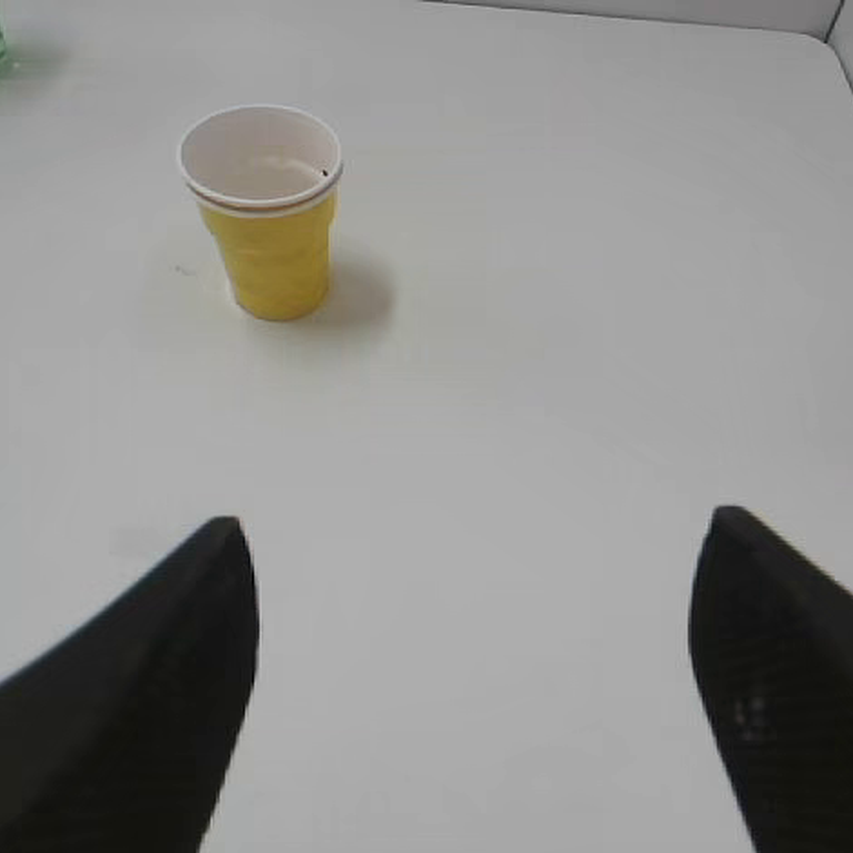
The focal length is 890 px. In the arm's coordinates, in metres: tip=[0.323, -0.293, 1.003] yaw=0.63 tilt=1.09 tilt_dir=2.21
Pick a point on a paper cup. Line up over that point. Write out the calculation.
Paper cup: pixel (264, 209)
Where the gripper would land: below the image
Error right in the image ~ -0.088 m
Error up in the image ~ 0.241 m
Image right, in the arm's axes = (cos(yaw), sin(yaw)) = (cos(0.63), sin(0.63)) = (0.808, 0.589)
Image up, in the arm's axes = (-sin(yaw), cos(yaw)) = (-0.589, 0.808)
Move = error right * image right + error up * image up = -0.088 * (0.808, 0.589) + 0.241 * (-0.589, 0.808) = (-0.213, 0.143) m
New position = tip + move = (0.323, -0.293) + (-0.213, 0.143) = (0.110, -0.150) m
Distance to move = sqrt((-0.213)**2 + 0.143**2) = 0.257 m
Lined up before moving (within 0.02 m)? 0.257 >= 0.02, so no
